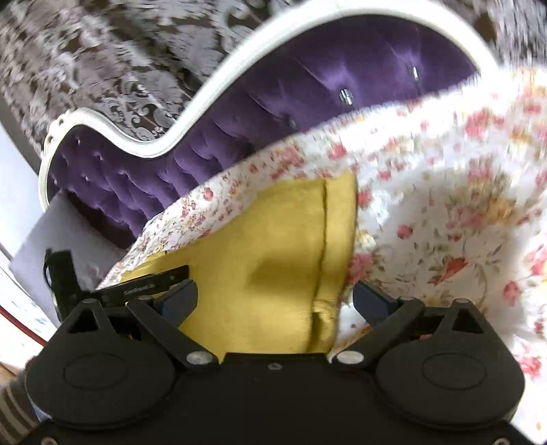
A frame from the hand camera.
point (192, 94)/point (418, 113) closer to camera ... Point (418, 113).
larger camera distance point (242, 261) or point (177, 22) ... Point (177, 22).
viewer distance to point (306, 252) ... 193 millimeters.
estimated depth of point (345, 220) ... 195 millimeters.
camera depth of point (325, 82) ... 294 millimeters.
